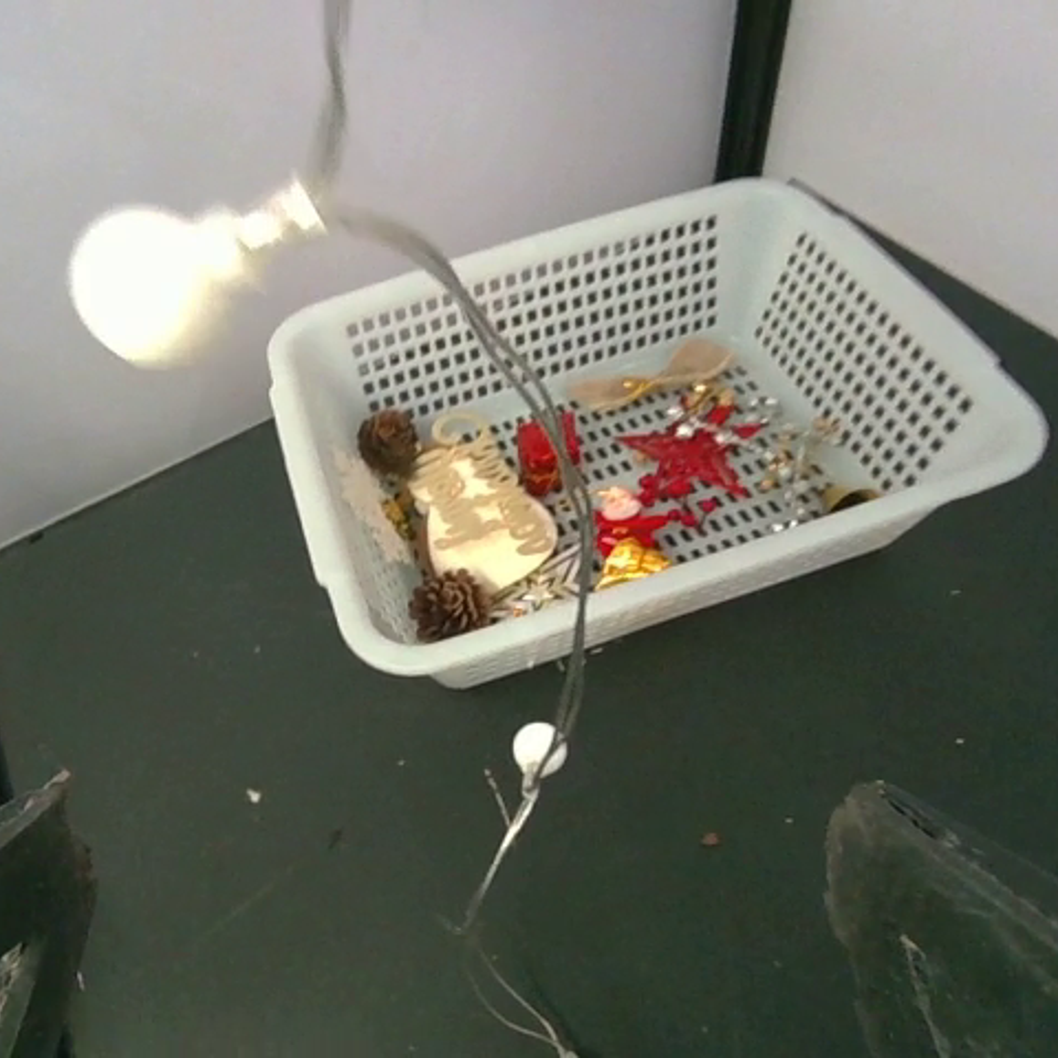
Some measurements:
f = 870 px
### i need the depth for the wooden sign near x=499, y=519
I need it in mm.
500 millimeters

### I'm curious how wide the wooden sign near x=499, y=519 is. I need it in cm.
7 centimeters

